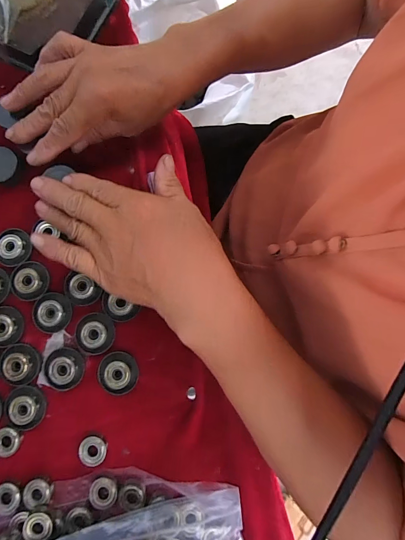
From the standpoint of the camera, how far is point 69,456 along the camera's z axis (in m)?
0.256

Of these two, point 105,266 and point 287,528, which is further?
point 287,528

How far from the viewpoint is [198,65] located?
0.745 ft

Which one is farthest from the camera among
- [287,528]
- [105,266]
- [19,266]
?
[287,528]

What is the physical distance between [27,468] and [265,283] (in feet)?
0.841

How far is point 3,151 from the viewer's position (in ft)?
0.791

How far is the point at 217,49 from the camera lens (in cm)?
22.8

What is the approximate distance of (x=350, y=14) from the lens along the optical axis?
0.270 meters

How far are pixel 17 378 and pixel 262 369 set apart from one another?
7.60 inches

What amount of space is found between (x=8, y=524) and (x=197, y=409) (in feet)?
0.557

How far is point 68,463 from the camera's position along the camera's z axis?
255 mm

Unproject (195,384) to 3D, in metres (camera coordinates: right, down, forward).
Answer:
(-0.009, 0.093, 0.270)

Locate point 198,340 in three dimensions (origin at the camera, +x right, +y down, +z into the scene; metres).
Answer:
(-0.004, 0.043, 0.203)

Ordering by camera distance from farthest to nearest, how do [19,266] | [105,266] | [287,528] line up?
[287,528], [19,266], [105,266]

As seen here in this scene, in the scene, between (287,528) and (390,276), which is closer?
(390,276)

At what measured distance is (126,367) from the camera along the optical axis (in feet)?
0.838

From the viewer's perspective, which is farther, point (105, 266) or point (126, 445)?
point (126, 445)

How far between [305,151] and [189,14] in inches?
25.24

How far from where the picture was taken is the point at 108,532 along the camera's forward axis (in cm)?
22.8

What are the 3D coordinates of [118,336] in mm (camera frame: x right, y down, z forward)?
(-72, 54, 260)

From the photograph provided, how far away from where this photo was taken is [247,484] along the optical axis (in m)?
0.263

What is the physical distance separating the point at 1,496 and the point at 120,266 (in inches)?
8.19

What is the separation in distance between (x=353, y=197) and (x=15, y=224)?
0.269 meters
